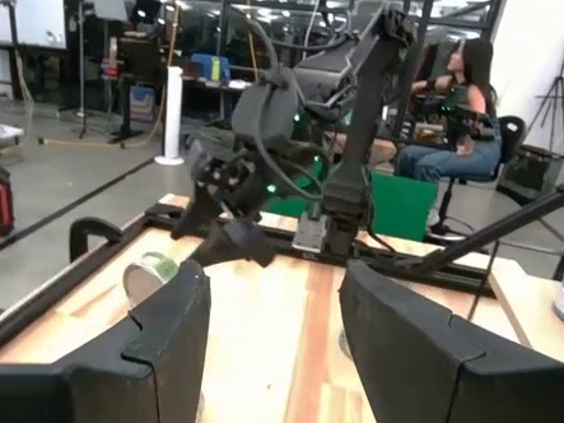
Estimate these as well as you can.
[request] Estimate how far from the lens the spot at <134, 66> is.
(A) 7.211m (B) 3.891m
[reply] (B)
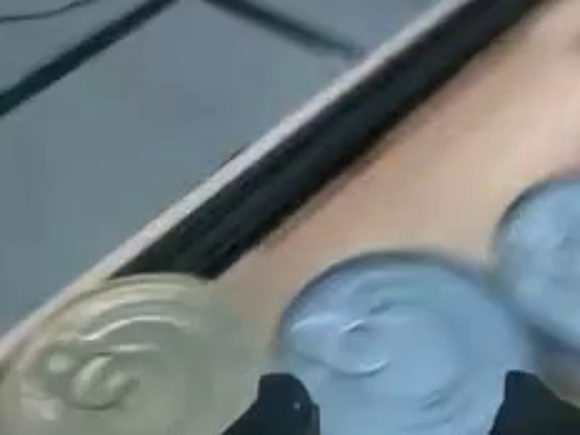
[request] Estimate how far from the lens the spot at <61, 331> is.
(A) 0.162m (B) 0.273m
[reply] (B)
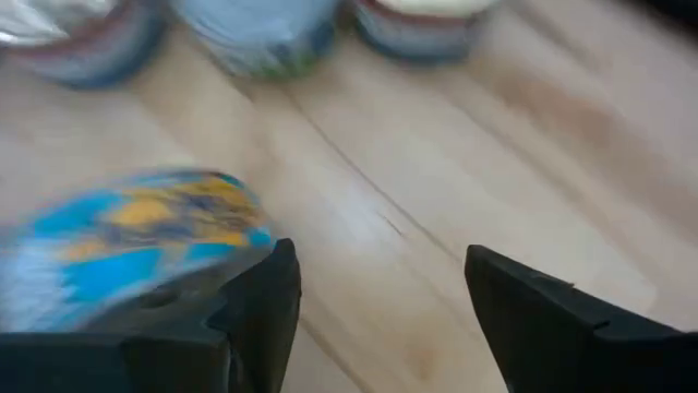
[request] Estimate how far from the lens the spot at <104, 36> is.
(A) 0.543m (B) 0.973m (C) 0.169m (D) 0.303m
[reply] (C)
